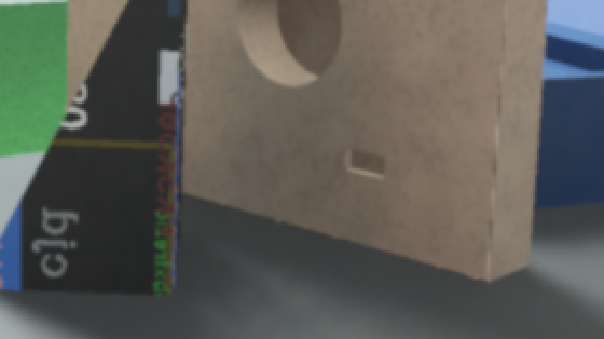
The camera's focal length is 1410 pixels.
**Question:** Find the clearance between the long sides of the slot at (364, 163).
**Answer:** ~0.007 metres.

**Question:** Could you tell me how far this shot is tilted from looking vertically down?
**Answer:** ~75°.

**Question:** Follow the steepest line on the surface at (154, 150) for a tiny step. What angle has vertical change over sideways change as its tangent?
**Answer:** ~90°.

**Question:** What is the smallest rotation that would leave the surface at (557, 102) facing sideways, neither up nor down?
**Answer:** ~0°.

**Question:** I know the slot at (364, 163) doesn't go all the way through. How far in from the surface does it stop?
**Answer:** ~0.003 metres.

